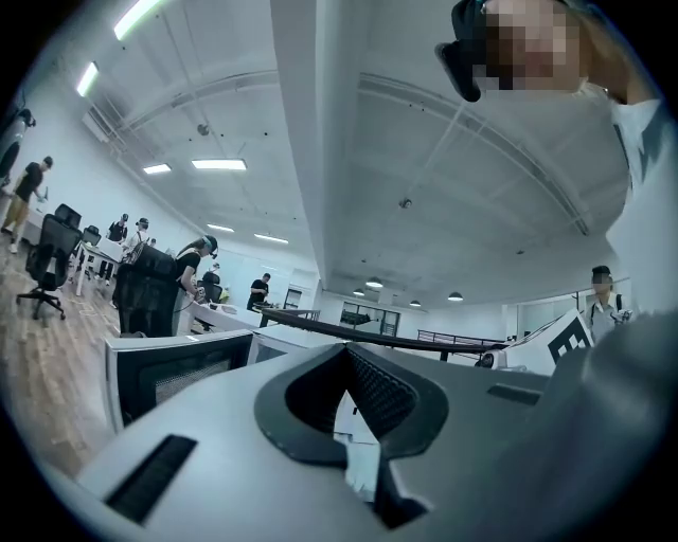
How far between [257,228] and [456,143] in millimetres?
5748

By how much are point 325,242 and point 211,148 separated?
3252 mm

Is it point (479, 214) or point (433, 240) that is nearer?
point (479, 214)

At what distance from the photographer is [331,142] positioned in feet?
4.08

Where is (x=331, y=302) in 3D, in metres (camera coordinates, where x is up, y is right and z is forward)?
(-1.474, -0.336, 6.528)

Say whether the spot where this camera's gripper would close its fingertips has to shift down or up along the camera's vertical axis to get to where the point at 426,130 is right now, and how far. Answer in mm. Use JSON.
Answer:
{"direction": "up", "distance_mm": 1905}

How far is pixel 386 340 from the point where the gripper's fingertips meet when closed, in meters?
1.15

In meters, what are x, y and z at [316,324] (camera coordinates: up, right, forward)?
(-0.432, -0.171, 1.148)

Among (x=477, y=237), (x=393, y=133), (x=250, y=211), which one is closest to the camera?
(x=393, y=133)

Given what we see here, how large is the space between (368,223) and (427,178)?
1.78 meters

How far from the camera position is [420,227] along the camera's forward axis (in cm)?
345.3

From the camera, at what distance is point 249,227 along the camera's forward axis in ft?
16.89

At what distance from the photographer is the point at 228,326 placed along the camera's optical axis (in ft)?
5.10

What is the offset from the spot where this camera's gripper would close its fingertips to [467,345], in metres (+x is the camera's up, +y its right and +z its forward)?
(-0.661, 1.154, 1.016)

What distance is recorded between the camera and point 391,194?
112.43 inches

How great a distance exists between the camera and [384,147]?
2.04 metres

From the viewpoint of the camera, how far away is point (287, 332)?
0.53 metres

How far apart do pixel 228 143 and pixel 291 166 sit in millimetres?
1411

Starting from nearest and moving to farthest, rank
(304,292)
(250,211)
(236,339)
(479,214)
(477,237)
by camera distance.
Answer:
1. (236,339)
2. (479,214)
3. (477,237)
4. (250,211)
5. (304,292)

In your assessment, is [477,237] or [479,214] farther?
[477,237]

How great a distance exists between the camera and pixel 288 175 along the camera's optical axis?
303.6cm

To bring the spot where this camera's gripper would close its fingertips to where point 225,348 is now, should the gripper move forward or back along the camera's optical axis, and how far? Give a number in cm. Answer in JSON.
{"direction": "forward", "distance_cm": 16.8}

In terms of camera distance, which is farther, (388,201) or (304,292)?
(304,292)

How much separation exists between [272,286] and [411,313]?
18.806 feet

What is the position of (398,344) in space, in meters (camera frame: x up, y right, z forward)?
(-0.580, 0.444, 1.079)

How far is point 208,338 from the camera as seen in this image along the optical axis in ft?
0.75

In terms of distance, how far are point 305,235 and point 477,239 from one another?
5104 mm
